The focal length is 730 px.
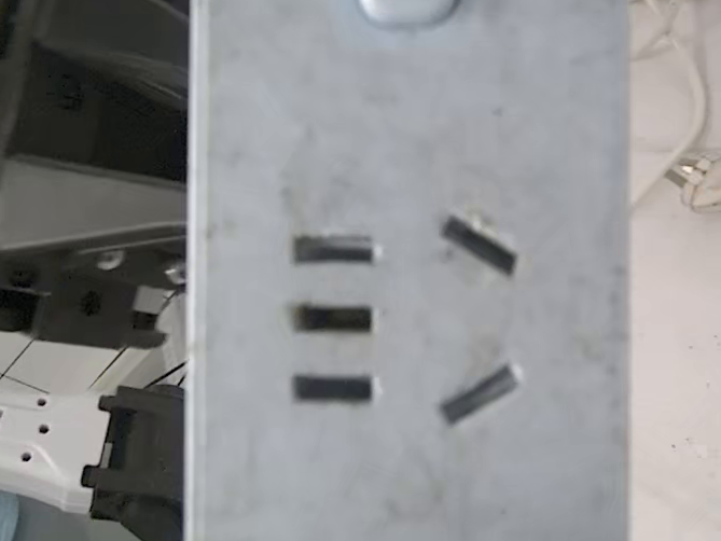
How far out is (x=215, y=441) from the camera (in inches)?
3.07

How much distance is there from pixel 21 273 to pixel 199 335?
11.1 centimetres

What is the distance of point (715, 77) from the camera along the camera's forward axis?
18.92 inches

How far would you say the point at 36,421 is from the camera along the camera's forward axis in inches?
17.72

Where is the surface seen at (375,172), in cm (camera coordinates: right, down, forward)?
(0.2, -1.0, 7.7)

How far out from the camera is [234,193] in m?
0.078

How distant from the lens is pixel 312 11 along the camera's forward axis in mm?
77

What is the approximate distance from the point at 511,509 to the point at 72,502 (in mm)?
438

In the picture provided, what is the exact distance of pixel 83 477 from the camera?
0.447 metres

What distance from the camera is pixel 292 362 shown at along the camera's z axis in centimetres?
7.8

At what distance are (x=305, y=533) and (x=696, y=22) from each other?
0.535 meters

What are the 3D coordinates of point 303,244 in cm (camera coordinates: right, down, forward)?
(-0.6, -0.3, 7.8)

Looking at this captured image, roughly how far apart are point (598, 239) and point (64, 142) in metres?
0.128

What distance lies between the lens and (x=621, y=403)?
0.249 feet

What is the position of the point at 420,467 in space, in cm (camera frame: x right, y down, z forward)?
(0.7, 2.0, 7.7)

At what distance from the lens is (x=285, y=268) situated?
78 mm

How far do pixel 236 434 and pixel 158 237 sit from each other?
0.099m
